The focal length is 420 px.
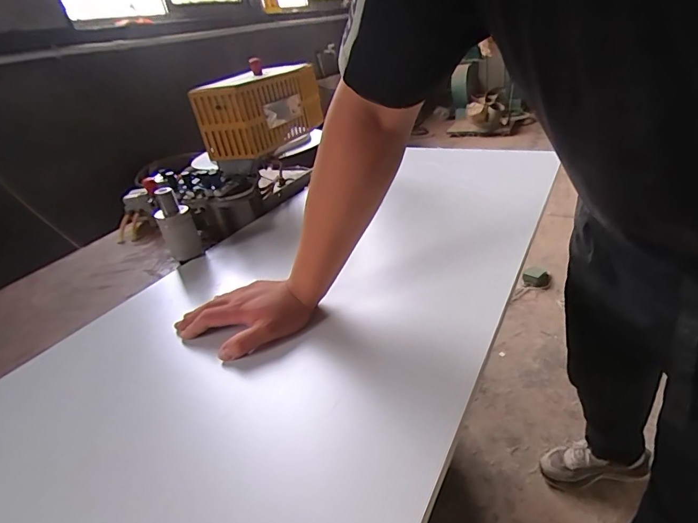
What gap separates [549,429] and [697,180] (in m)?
1.207

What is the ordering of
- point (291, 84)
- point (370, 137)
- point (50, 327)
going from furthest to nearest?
point (291, 84)
point (50, 327)
point (370, 137)

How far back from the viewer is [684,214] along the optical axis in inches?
10.63

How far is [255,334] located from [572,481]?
105.0 cm

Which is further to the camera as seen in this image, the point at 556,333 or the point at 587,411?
the point at 556,333

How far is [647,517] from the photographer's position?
67.7 cm

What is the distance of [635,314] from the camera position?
523 mm

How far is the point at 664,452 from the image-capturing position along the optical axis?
56.4 centimetres

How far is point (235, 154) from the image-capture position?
3.053ft

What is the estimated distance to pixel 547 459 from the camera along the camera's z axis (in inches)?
44.12

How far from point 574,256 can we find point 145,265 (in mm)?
795

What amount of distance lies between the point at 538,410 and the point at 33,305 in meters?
1.339

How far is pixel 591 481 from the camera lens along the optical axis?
1055 millimetres

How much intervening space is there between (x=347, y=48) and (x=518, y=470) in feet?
4.020

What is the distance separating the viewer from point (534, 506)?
105.6 cm

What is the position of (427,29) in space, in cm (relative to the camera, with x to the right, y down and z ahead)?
(6.6, -19.2, 34.0)

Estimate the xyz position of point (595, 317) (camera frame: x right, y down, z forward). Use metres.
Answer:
(0.378, 0.086, 0.600)

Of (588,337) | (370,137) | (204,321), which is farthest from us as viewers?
(588,337)

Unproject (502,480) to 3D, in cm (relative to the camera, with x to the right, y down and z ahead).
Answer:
(44.2, 63.2, 115.6)

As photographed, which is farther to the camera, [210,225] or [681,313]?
[210,225]

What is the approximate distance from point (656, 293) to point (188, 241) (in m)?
0.751

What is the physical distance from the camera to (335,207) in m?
0.474

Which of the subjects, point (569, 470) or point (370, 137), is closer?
point (370, 137)
